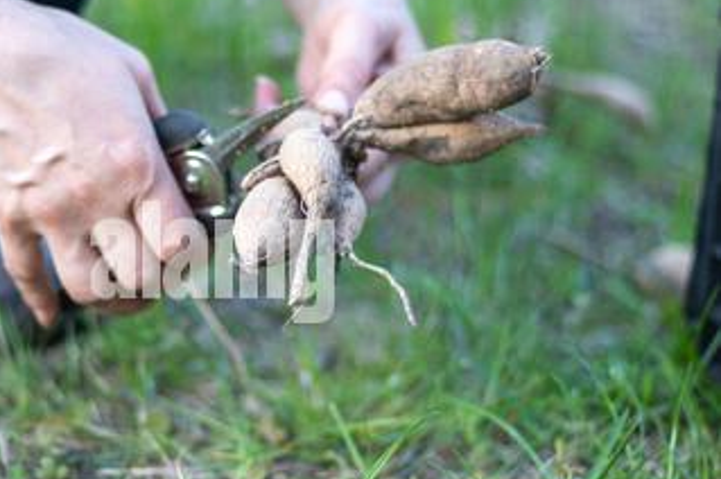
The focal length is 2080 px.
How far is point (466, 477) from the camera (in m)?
1.06
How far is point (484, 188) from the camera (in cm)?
138.1
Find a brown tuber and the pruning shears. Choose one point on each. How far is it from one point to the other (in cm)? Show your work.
Brown tuber: pixel (453, 84), depth ≈ 95.9 cm
Pruning shears: pixel (213, 157), depth ≈ 97.6 cm
Offset across the image ≈ 11.5 cm
Depth offset = 97.6 - 95.9 = 1.7 cm
Distance = sqrt(offset across the image^2 + depth offset^2) = sqrt(11.5^2 + 1.7^2) = 11.6 cm
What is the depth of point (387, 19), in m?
1.11
